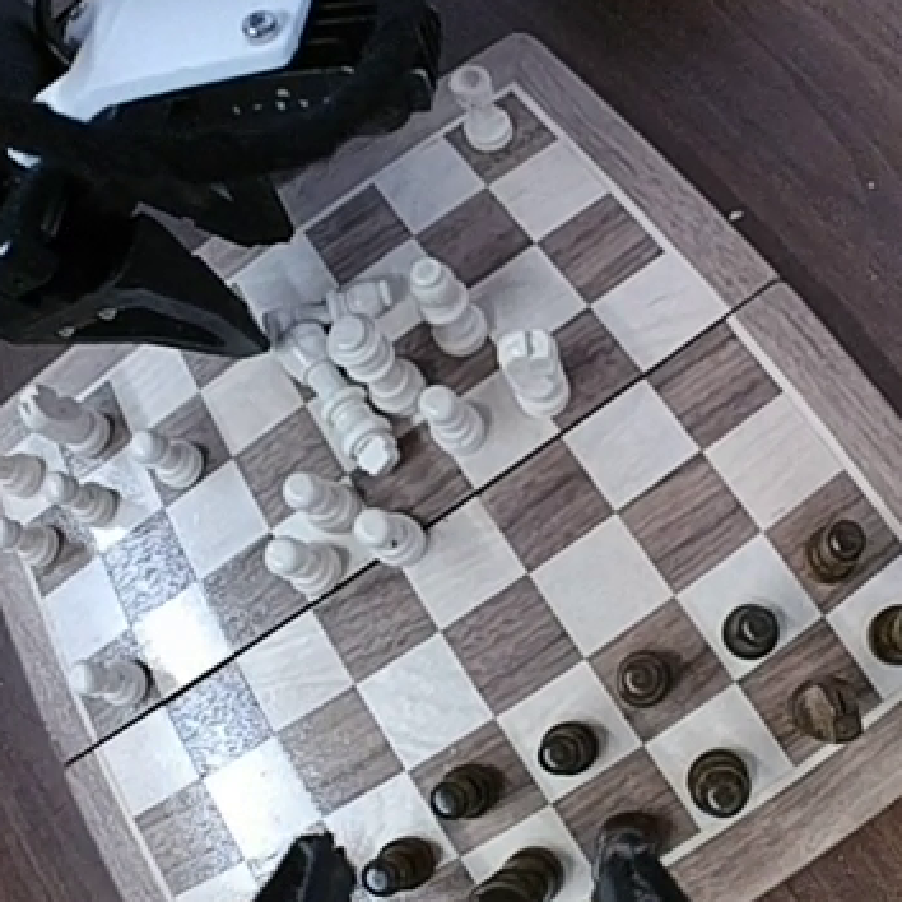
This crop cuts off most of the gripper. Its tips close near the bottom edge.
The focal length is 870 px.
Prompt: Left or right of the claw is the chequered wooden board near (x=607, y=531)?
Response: right

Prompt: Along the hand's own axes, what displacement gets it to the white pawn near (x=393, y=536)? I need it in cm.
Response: left 1.9 centimeters, down 4.4 centimeters and forward 14.7 centimeters

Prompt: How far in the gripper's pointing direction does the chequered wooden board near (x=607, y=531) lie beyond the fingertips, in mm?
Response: about 146 millimeters

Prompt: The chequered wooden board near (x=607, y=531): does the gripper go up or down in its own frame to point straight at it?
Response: down

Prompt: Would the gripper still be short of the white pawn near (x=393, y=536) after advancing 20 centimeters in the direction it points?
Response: nope

